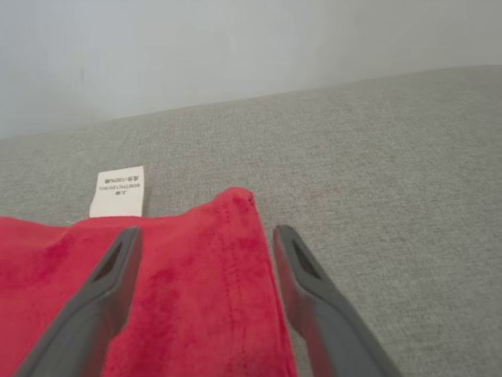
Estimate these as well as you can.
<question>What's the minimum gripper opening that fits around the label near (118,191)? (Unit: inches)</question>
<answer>Approx. 1.1 inches.</answer>
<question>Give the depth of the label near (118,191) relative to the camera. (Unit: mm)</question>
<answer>Approx. 180 millimeters.</answer>
